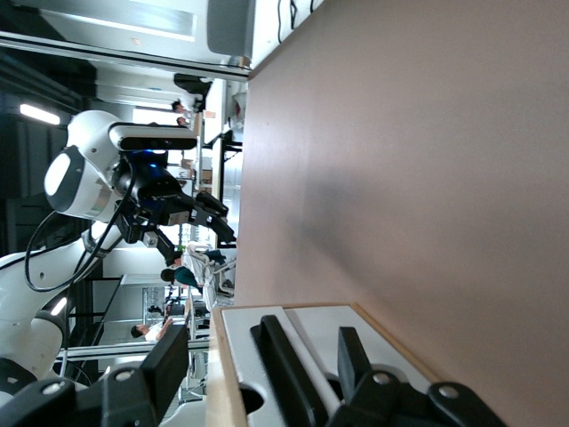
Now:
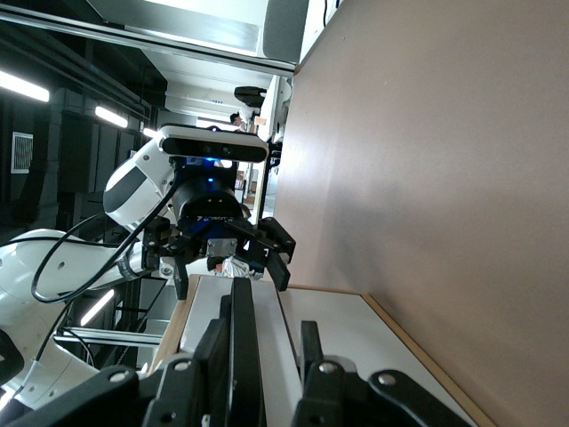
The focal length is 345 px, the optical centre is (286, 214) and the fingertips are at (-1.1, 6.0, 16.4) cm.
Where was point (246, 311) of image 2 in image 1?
[282, 339]
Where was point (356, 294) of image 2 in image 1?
[345, 304]
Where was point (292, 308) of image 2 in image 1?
[302, 325]
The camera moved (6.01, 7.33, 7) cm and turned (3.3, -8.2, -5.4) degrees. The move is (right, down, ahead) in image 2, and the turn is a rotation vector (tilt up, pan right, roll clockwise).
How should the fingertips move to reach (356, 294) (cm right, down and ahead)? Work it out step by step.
Match in image 1: (345, 304)
Lens distortion: small
With the camera's turn undone = (345, 304) rotated by (-3.3, 8.2, 5.4) degrees = (389, 337)
Parallax in y = 337 − 294 = 43 px
Pixels from centre = 337 − 214 = 123 px
Depth = (focal length × move down − pixels from centre × move ahead) / parallax = (345 × 7.33 − 123 × 7) / 43 = (2528.85 − 861) / 43 = 1667.85 / 43 = 38.8 cm
Right of the camera = (x − centre x) × depth / focal length = (356 − 286) × 38.8 / 345 = 7.9 cm
Down from the camera = (y − centre y) × depth / focal length = (294 − 214) × 38.8 / 345 = 9.0 cm
Offset = (right, down, depth) − fingertips = (7.9, 9.0, 38.8) − (-1.1, 6.0, 16.4) = (9.0, 3.0, 22.4) cm
If I closed now, would that point be between the fingertips? no
